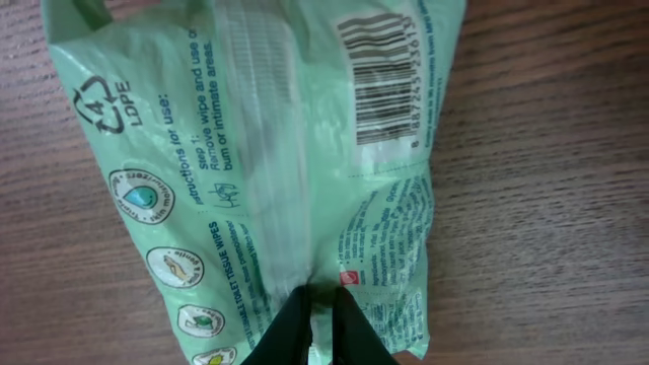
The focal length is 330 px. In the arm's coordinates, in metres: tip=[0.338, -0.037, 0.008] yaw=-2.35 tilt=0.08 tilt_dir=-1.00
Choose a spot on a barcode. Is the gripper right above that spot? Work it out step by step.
Barcode: pixel (385, 75)
Where the gripper would land: (320, 302)
Offset right in the picture: about 0.013 m
Offset up in the picture: about 0.062 m
Picture right, in the arm's axes = (cos(yaw), sin(yaw)) = (cos(-2.35), sin(-2.35)) = (-0.703, -0.711)
Picture up, in the arm's axes = (-sin(yaw), cos(yaw)) = (0.711, -0.703)
Move = offset right * picture right + offset up * picture up = 0.013 * (-0.703, -0.711) + 0.062 * (0.711, -0.703) = (0.035, -0.053) m
Target = tip + move = (0.338, -0.037) + (0.035, -0.053) = (0.373, -0.090) m
Distance to move = sqrt(0.035^2 + (-0.053)^2) = 0.064 m
Lined up (within 0.02 m)? 0.064 >= 0.02, so no
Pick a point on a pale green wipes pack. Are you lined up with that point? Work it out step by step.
Pale green wipes pack: pixel (254, 152)
Where the gripper would land: (320, 302)
Offset right in the picture: about -0.014 m
Offset up in the picture: about 0.047 m
Picture right, in the arm's axes = (cos(yaw), sin(yaw)) = (cos(-2.35), sin(-2.35)) = (-0.703, -0.711)
Picture up, in the arm's axes = (-sin(yaw), cos(yaw)) = (0.711, -0.703)
Move = offset right * picture right + offset up * picture up = -0.014 * (-0.703, -0.711) + 0.047 * (0.711, -0.703) = (0.043, -0.023) m
Target = tip + move = (0.338, -0.037) + (0.043, -0.023) = (0.381, -0.060) m
Distance to move = sqrt(0.043^2 + (-0.023)^2) = 0.049 m
Lined up (within 0.02 m)? 0.049 >= 0.02, so no
